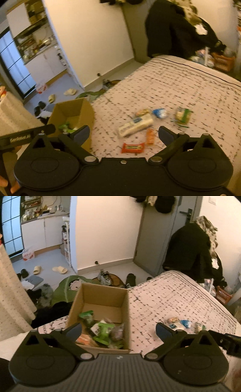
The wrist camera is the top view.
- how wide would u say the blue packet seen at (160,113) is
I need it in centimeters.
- 4.4 centimeters
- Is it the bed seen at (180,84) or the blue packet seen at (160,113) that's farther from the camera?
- the bed
